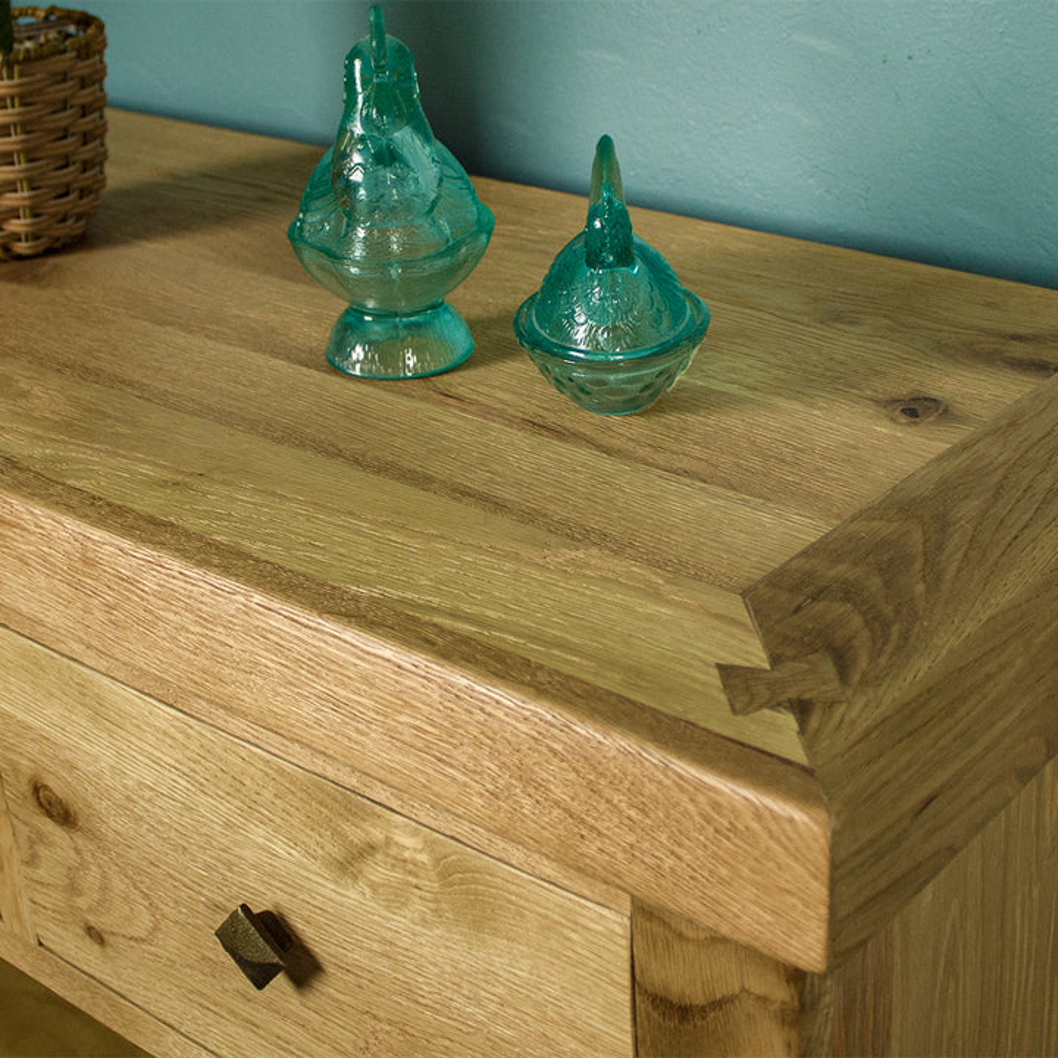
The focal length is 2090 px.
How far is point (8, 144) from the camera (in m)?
0.869
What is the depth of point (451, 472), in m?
0.700
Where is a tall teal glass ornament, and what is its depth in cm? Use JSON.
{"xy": [391, 222], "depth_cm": 74.6}
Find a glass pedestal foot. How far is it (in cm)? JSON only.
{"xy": [398, 343], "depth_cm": 77.0}
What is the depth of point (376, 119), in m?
0.741
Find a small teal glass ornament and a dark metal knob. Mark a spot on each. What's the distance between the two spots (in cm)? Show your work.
Small teal glass ornament: at (612, 309), depth ≈ 70.1 cm
Dark metal knob: at (254, 944), depth ≈ 71.1 cm
Gap across the image ≈ 24.7 cm
Depth gap = 71.1 − 70.1 = 1.0 cm
Total distance = √(gap across the image² + depth gap²) = √(24.7² + 1.0²) = 24.7 cm
